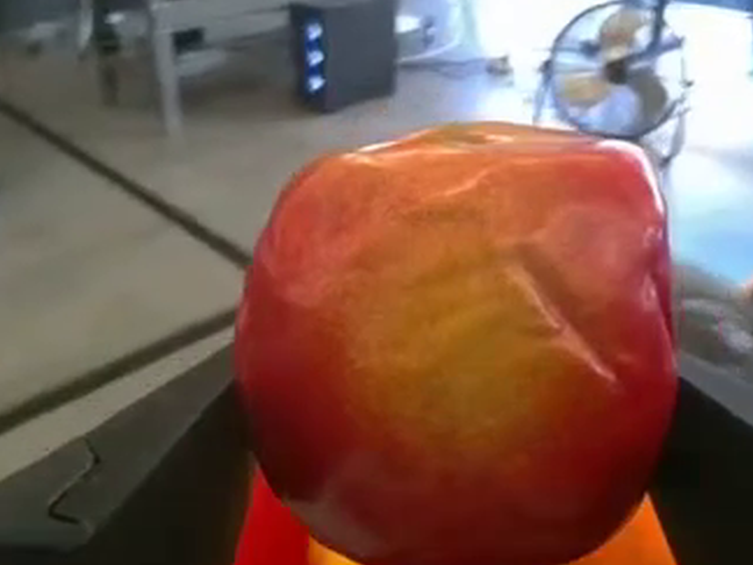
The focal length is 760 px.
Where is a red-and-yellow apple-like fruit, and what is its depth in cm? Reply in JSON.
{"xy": [456, 342], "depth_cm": 8.2}
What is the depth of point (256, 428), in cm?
9.1
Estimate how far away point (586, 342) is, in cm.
8.3
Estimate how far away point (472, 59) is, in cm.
424.8
